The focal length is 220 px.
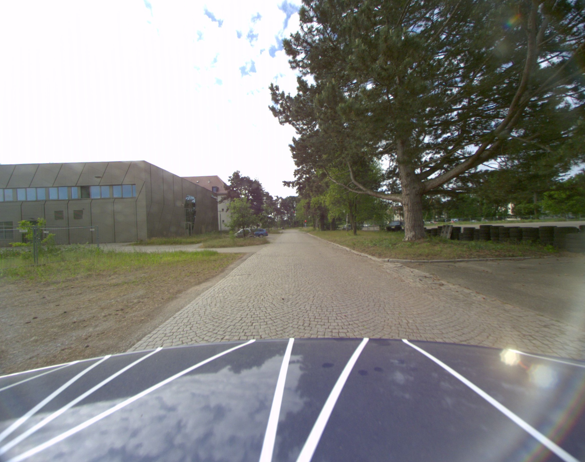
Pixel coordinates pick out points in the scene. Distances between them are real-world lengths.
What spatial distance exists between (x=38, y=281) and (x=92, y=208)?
24557 mm

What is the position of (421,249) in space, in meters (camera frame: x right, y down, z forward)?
(5.78, 0.83, 9.88)

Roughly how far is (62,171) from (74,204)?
14.0ft

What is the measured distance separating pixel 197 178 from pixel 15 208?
48093mm

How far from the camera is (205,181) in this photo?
7073 centimetres

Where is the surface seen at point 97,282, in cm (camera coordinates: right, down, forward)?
(-667, 175, 755)

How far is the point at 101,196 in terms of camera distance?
26717 mm

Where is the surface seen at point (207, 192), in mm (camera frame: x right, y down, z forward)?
(-18144, -8164, 46839)

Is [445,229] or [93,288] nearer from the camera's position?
[93,288]

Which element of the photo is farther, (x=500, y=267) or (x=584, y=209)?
(x=584, y=209)

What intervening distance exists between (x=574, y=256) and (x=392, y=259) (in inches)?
282

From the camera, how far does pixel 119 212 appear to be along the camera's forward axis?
26.7 metres

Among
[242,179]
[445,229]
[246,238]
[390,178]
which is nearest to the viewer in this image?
[445,229]

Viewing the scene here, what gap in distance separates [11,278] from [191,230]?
31541 mm

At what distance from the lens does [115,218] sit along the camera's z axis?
26627 millimetres

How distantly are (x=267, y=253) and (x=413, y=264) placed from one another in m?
8.52

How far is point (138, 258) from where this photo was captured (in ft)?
40.6

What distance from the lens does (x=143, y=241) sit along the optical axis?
75.0 ft

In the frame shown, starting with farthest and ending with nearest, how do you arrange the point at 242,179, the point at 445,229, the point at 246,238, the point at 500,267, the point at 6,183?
the point at 242,179
the point at 6,183
the point at 246,238
the point at 445,229
the point at 500,267

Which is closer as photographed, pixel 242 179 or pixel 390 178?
pixel 390 178

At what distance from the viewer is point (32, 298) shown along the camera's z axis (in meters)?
5.78

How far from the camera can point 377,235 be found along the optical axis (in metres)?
21.3

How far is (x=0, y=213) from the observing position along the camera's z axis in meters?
26.6
